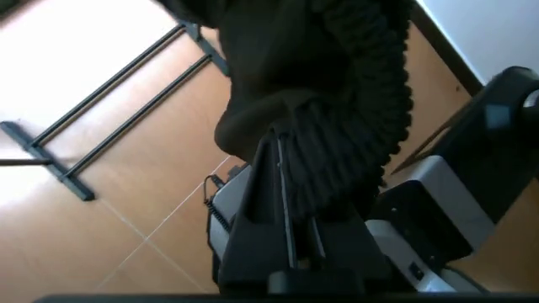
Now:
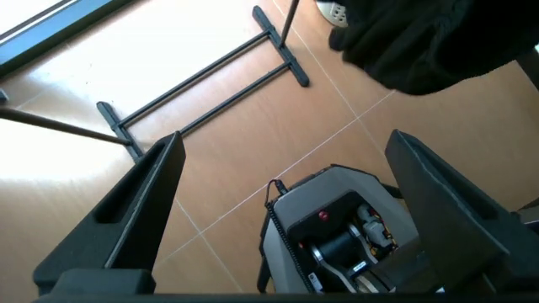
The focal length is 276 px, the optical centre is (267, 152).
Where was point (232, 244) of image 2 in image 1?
[182, 243]
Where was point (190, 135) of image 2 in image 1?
[118, 143]
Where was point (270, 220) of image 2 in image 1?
[212, 215]
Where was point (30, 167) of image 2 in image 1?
out of view
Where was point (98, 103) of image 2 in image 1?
[2, 124]
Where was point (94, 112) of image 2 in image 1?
[0, 133]
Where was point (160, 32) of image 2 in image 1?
[61, 36]
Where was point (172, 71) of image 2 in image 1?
[84, 77]
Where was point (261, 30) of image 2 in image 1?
[175, 24]
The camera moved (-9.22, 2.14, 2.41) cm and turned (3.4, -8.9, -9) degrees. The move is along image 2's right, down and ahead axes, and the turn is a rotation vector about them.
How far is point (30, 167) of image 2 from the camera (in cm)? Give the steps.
Match in image 1: out of view, so can't triangulate
Depth ≈ 107.7 cm
